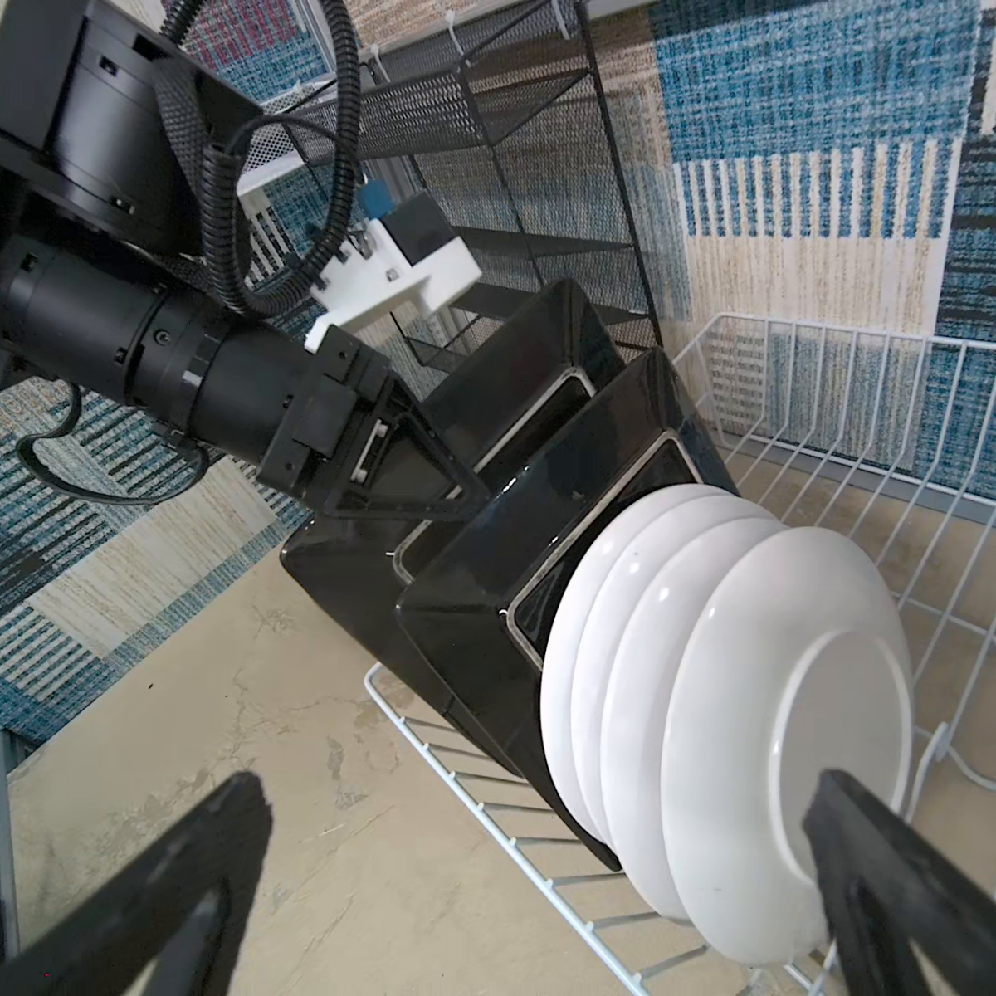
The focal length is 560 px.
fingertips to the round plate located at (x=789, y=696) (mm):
185
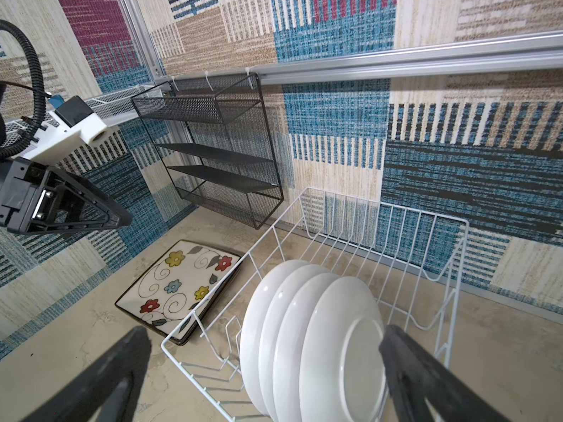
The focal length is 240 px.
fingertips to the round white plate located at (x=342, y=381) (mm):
223
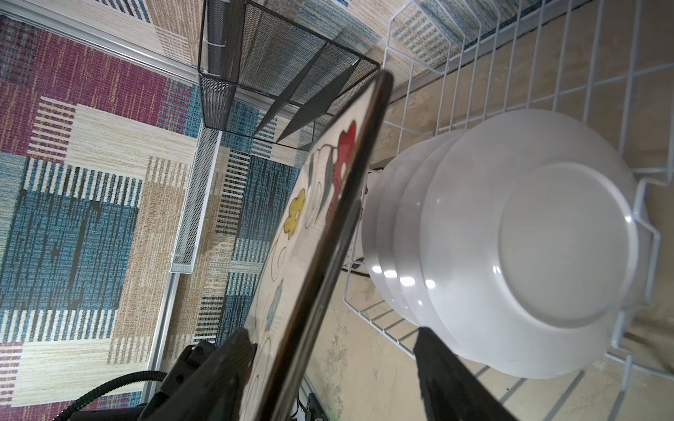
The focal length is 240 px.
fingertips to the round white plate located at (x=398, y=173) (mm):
166
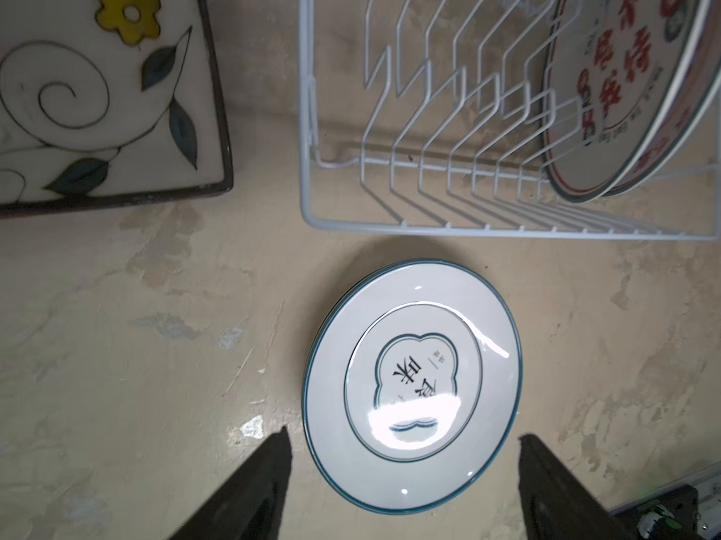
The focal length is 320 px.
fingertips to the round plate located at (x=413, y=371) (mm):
190
